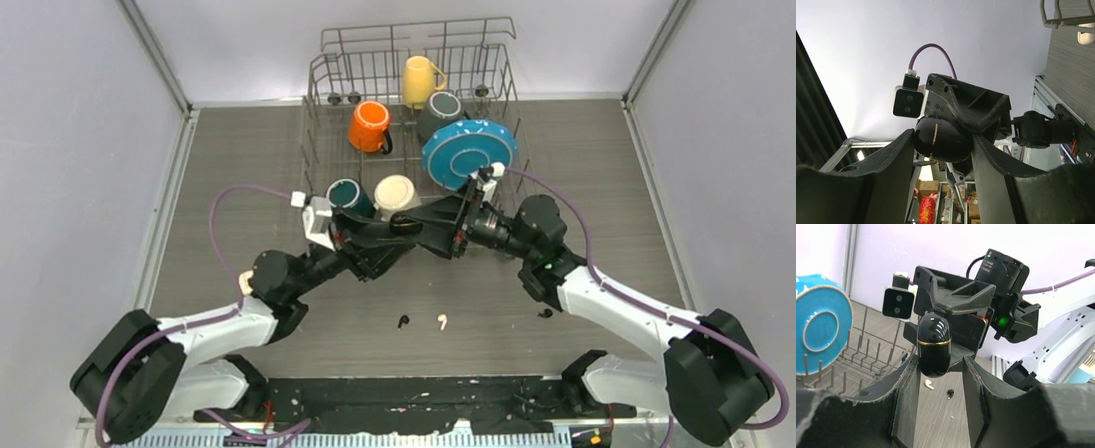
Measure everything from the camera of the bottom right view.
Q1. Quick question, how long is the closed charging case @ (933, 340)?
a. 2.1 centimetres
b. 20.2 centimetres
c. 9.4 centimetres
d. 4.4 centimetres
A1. d

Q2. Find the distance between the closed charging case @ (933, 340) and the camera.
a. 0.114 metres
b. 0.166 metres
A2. a

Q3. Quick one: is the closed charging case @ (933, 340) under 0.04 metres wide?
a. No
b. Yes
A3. b

